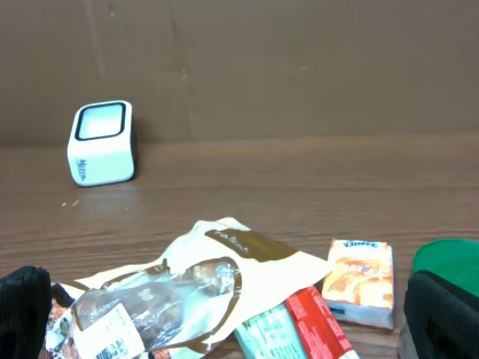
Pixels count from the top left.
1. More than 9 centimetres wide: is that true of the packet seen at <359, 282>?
nope
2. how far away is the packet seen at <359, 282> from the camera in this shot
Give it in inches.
approximately 11.5 inches
